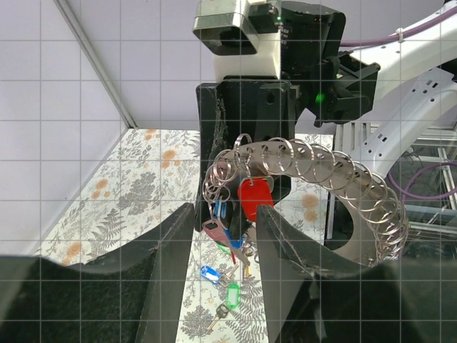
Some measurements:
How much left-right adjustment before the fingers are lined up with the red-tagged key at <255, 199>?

Probably 21 millimetres right.

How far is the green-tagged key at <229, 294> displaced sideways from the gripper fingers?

Roughly 3 millimetres right for the green-tagged key at <229, 294>.

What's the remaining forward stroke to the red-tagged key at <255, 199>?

Around 26 millimetres to go.

